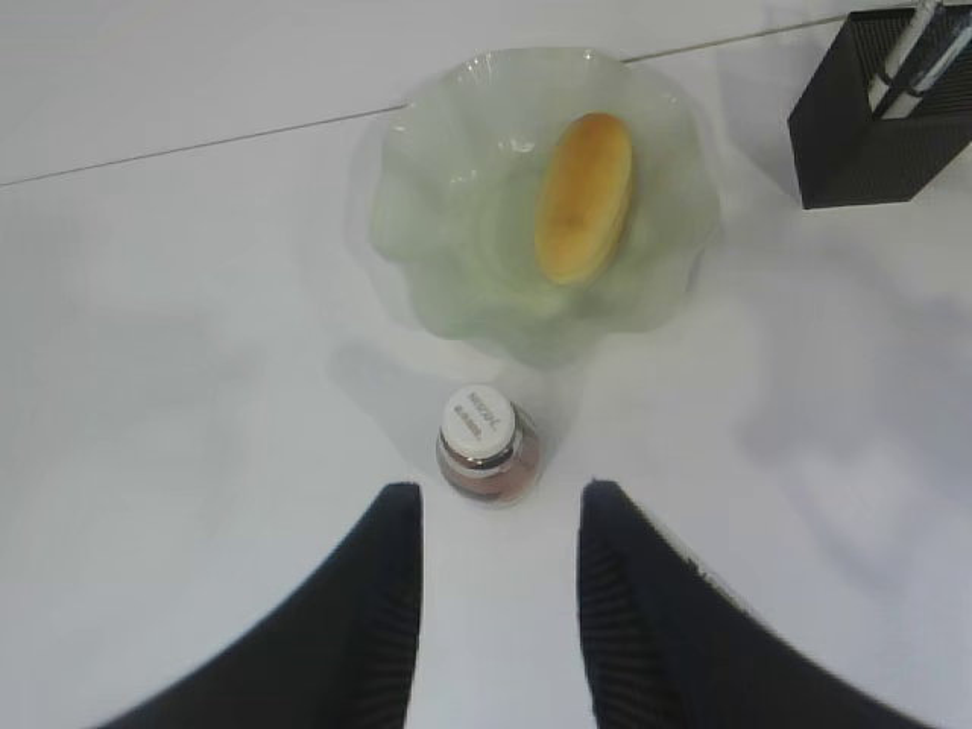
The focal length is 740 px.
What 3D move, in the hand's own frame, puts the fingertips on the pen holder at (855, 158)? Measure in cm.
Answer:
right 21 / up 1 / forward 36
